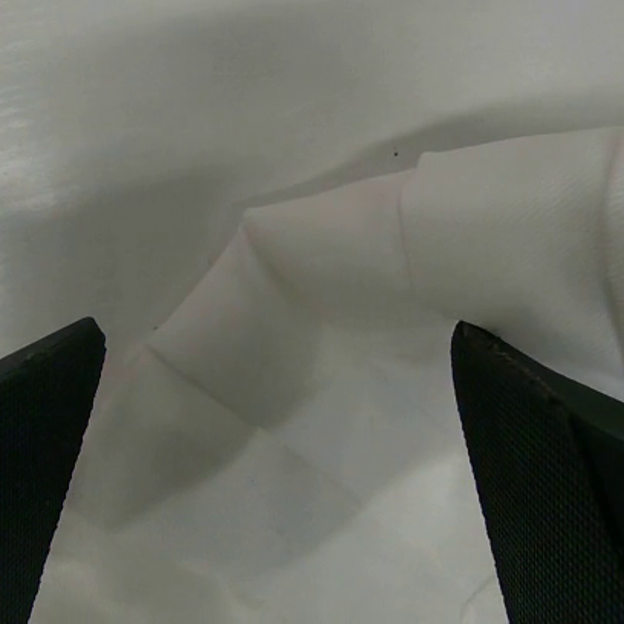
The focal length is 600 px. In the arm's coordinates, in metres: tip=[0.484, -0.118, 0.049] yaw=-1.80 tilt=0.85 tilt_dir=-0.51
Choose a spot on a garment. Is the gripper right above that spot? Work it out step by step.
Garment: at (274, 470)
Where the gripper would land: (249, 313)
Gap right in the picture ≈ 0.010 m
Gap up in the picture ≈ -0.052 m
Picture right, in the arm's axes = (cos(yaw), sin(yaw)) = (cos(-1.80), sin(-1.80)) = (-0.227, -0.974)
Picture up, in the arm's axes = (-sin(yaw), cos(yaw)) = (0.974, -0.227)
Move = gap right · picture right + gap up · picture up = 0.010 · (-0.227, -0.974) + (-0.052) · (0.974, -0.227) = (-0.053, 0.002) m
New position = tip + move = (0.484, -0.118) + (-0.053, 0.002) = (0.431, -0.116) m
Length of the move = √((-0.053)² + 0.002²) = 0.053 m
Lined up (within 0.02 m)? 0.053 ≥ 0.02, so no
